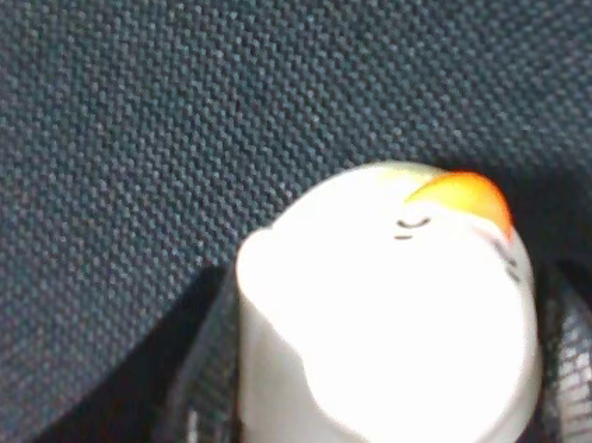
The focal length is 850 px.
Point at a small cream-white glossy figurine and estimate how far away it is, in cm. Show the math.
Location: (385, 292)
Edges: (240, 302), (533, 302)
Span in pixels = 533 − 240 = 293 px
Physical span ≈ 3.7 cm
Distance from the camera = focal length × physical span / span in pixels = 850 × 3.7 / 293 = 10.7 cm
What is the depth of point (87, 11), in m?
0.131
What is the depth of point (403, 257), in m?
0.103
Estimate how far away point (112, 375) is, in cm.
9.0
